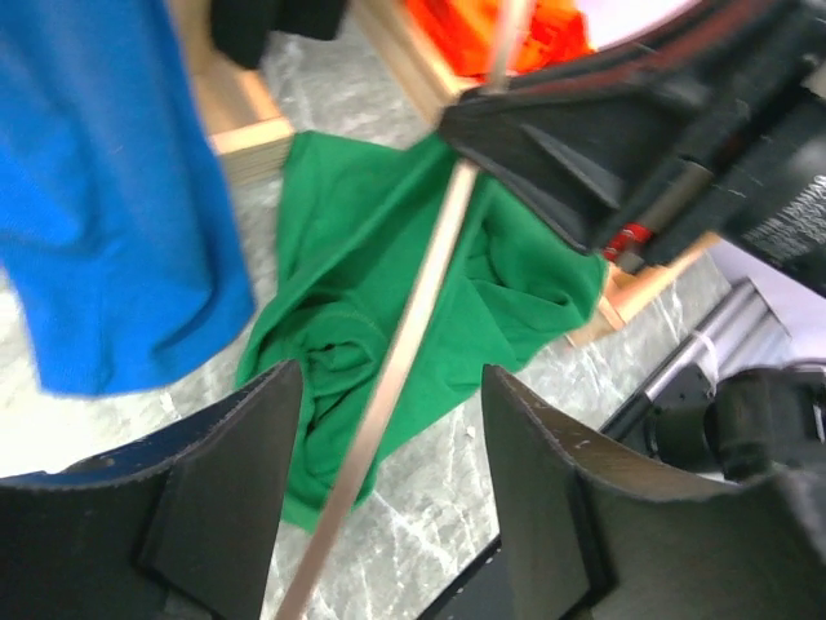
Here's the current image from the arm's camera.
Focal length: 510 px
Where does the green cloth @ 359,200 sit, left or right, with respect to the gripper? -> left
How far away from the fingertips is the black garment @ 241,25, in mm? -> 298
Along the approach direction, how far is the green cloth past the fingertips, in mm? -> 245
